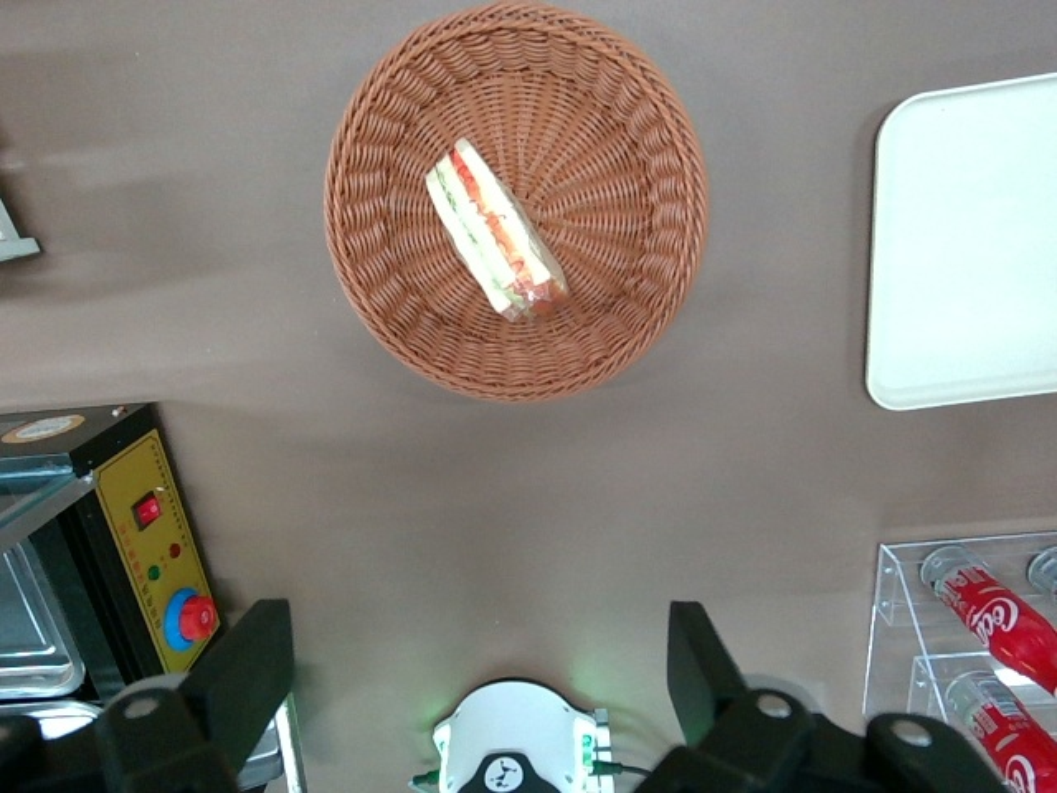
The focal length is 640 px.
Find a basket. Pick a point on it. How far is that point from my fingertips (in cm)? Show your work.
Where the fingertips would meet: at (485, 610), depth ~ 16.3 cm
Basket: at (397, 314), depth ~ 54.2 cm
Forward = object depth - fingertip depth = 54.2 - 16.3 = 37.9 cm
Right of the fingertips ~ -10.3 cm
Down from the fingertips ~ -12.9 cm
Total distance = sqrt(forward**2 + right**2 + down**2) = sqrt(37.9**2 + (-10.3)**2 + (-12.9)**2) = 41.3 cm
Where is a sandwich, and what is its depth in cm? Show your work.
Position in the image: (496, 248)
Edges: (460, 251), (523, 210)
Apparent span = sqrt((523 - 460)**2 + (251 - 210)**2) = 75 px
Real span ~ 5.5 cm
Depth = focal length * real span / apparent span = 640 * 5.5 / 75 = 46.9 cm
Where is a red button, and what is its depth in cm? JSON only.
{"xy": [149, 511], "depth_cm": 59.4}
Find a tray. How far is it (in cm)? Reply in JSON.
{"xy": [966, 248], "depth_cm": 53.9}
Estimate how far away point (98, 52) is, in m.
0.507
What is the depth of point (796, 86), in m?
0.500
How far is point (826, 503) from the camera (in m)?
0.634
